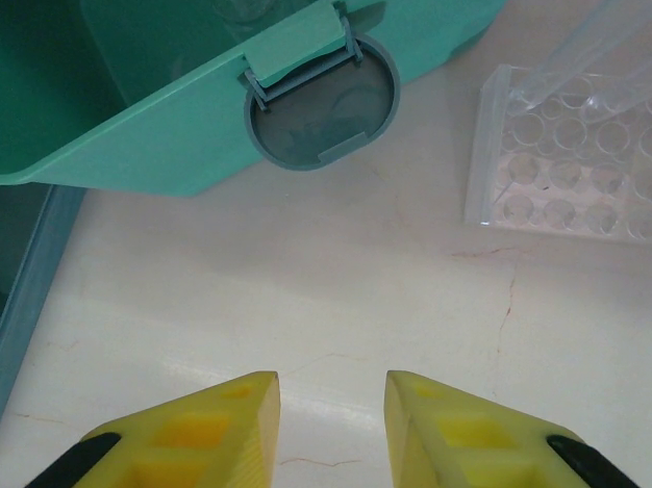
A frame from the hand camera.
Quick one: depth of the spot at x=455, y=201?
Close to 8.9 in.

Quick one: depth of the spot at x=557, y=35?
Close to 8.6 in.

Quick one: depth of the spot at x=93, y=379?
Close to 10.0 in.

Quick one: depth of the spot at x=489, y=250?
Close to 8.9 in.

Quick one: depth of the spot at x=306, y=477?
Close to 9.6 in.

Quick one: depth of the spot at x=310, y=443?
Close to 9.5 in.

